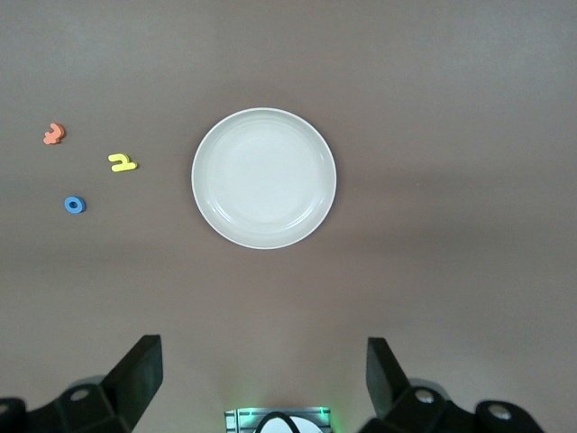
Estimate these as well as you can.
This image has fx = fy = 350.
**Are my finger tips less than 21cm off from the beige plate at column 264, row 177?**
No.

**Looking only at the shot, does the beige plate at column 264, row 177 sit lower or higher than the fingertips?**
Higher.

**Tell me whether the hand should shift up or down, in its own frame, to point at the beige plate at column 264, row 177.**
Up.

